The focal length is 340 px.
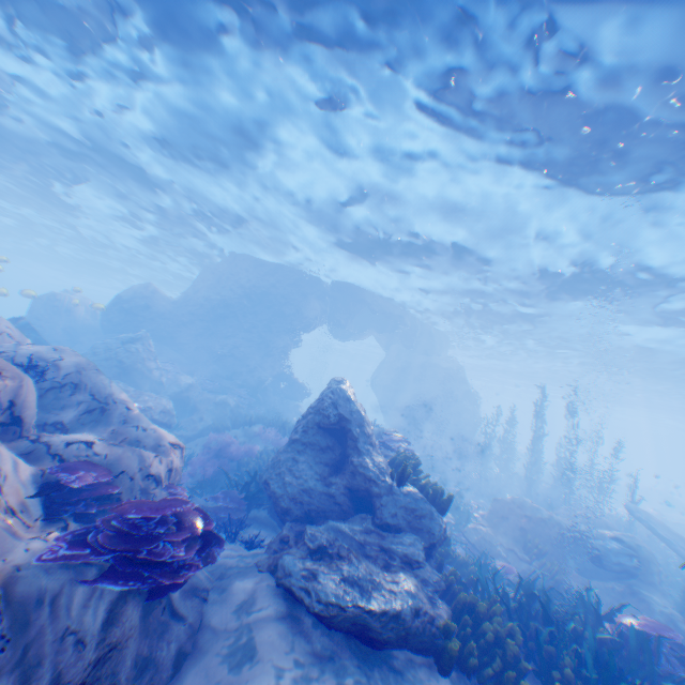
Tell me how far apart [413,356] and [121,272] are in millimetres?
37479

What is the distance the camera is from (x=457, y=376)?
30500 mm

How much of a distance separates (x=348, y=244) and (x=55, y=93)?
13645mm

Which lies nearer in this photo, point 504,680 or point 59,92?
point 504,680

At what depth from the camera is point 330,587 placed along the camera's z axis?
495 cm

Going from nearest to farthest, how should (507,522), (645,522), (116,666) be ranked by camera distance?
(116,666), (507,522), (645,522)

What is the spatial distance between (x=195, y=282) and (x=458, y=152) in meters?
19.5

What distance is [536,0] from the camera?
683 cm

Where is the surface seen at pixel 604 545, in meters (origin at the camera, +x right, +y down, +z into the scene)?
(8.43, 6.53, 11.03)

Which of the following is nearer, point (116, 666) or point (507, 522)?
point (116, 666)

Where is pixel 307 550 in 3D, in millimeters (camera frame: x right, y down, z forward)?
(-612, 3663, 6027)

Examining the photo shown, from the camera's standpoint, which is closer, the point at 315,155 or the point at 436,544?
the point at 436,544

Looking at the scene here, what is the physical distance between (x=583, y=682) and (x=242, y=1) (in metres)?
15.2

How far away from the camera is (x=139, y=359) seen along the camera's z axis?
57.3ft

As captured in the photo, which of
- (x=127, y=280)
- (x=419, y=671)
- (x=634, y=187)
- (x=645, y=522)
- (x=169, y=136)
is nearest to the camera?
(x=419, y=671)

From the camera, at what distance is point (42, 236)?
114ft

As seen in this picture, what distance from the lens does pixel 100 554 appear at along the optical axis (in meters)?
3.90

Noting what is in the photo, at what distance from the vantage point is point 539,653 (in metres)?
5.69

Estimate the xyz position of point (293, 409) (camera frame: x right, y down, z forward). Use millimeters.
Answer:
(-3741, 5139, 26312)

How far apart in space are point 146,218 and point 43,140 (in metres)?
6.94

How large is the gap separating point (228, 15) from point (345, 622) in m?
13.0

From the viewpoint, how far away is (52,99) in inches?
529

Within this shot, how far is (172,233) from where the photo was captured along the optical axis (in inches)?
983
